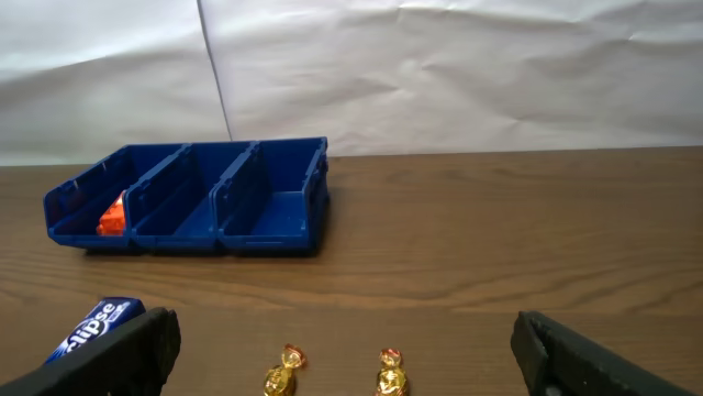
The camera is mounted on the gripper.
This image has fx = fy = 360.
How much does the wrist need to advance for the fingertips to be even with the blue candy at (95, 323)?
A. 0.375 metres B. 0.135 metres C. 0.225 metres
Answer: B
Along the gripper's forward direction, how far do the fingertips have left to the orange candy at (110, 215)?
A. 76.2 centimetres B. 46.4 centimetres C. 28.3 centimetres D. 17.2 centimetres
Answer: C
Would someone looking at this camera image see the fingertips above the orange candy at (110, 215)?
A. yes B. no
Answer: B
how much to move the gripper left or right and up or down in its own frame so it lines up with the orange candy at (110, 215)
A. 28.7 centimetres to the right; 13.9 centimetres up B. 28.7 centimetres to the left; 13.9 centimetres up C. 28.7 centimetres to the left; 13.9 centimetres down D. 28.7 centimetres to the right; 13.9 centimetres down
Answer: C
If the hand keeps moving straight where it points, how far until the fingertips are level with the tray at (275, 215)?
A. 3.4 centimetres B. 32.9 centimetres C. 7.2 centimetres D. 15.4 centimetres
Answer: B
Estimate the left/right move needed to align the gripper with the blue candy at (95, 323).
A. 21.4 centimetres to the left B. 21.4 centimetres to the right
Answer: A
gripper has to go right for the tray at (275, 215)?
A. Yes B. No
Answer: B
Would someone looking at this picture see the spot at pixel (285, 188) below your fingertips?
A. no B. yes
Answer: A
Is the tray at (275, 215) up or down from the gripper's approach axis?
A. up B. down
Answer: B
